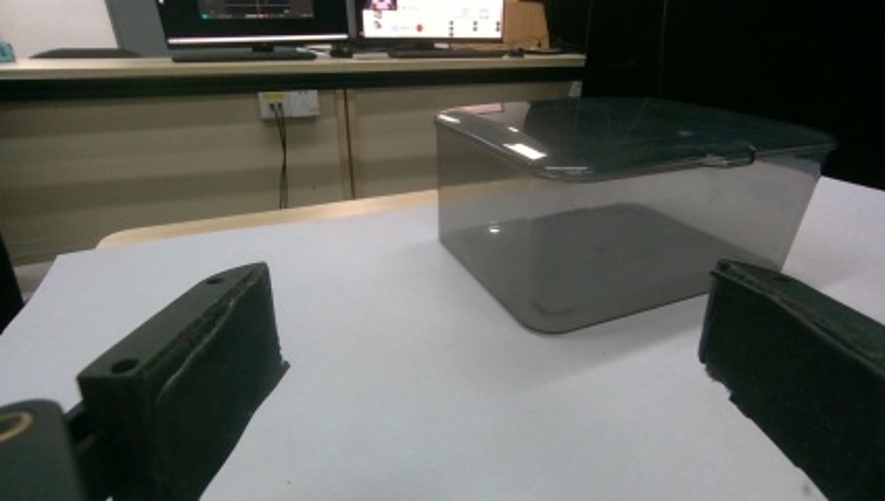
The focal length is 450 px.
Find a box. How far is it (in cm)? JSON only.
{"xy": [616, 209], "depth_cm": 24.1}
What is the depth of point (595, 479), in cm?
18.3
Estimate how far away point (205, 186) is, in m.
1.358
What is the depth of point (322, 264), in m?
0.344
